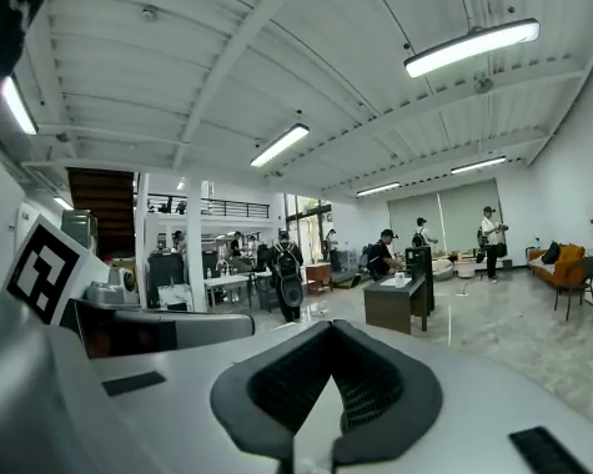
<question>Compare the depth of pixel (413, 62) and pixel (328, 162). Which is farther?</question>
<answer>The more distant is pixel (328, 162).</answer>
<question>Okay, pixel (418, 298) versus pixel (186, 86): which one's closer to the camera?</question>
<answer>The closer one is pixel (186, 86).</answer>
<question>Estimate how far from the lens pixel (430, 77) is. Measure in metres.</question>
<answer>The depth is 1.35 meters.</answer>
<question>how far away is pixel (356, 75) from the camera in this shot
Measure in metres.</question>
<answer>Depth: 1.53 meters.</answer>
<question>I'd like to know the distance between pixel (430, 77) and pixel (186, 86). Measure in metres.</question>
<answer>My estimate is 2.67 meters.</answer>
<question>Pixel (431, 165) is how far from pixel (418, 298), in metres?</question>
<answer>Straight line: 2.88 meters.</answer>
<question>How far from pixel (356, 75) is pixel (413, 62), in metres?</question>
<answer>Around 0.70 meters.</answer>
<question>Need depth of pixel (431, 165) from the camera. Measure in metres.</question>
<answer>3.17 meters, roughly.</answer>
